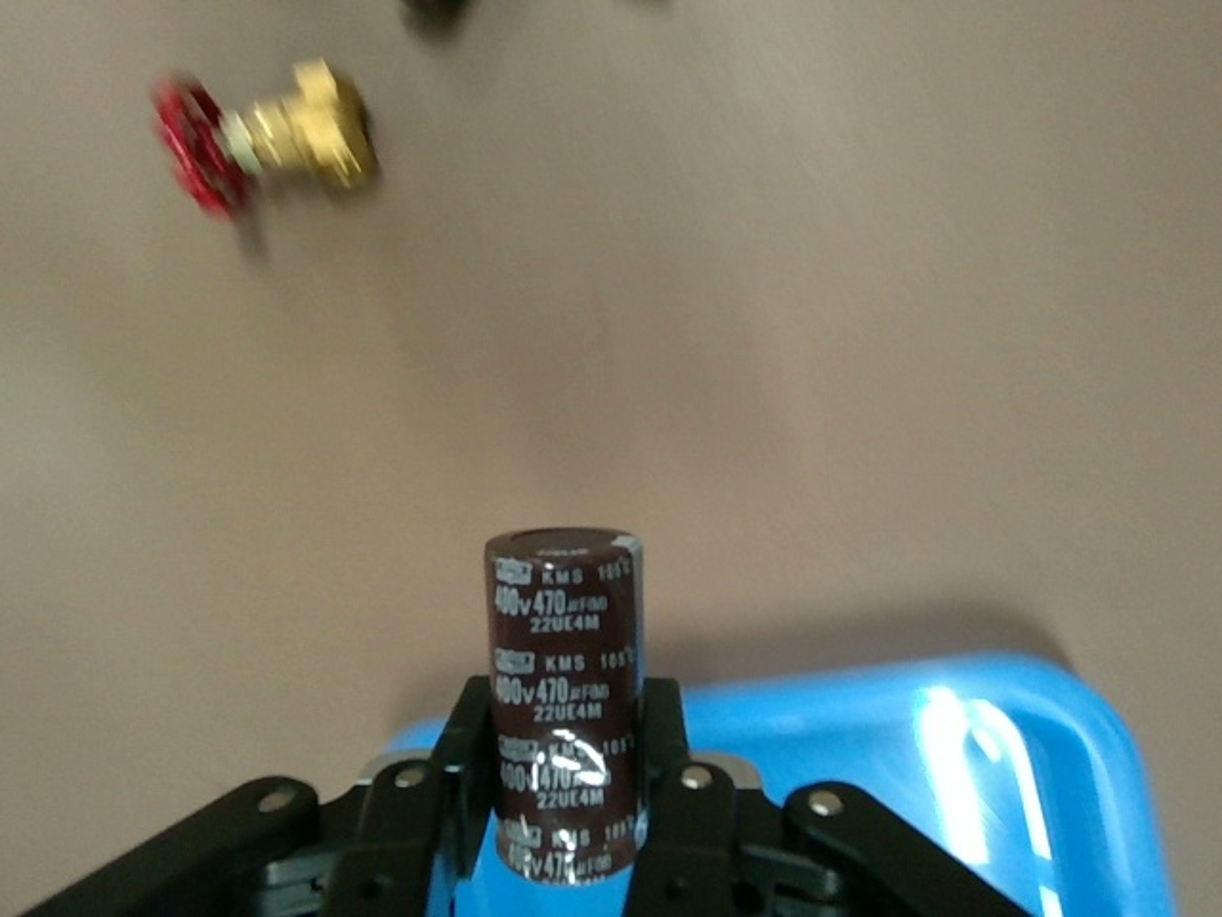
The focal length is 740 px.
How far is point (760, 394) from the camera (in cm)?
27.3
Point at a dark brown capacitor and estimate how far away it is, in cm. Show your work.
Pixel: (562, 583)
Edge pixels: (493, 707), (638, 704)
Size in the image = sqrt((638 - 493)**2 + (707 - 704)**2) = 145 px
Actual size ~ 2.6 cm
Distance from the camera = focal length * actual size / size in the image = 740 * 2.6 / 145 = 13.3 cm
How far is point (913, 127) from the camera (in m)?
0.26
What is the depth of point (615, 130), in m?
0.28
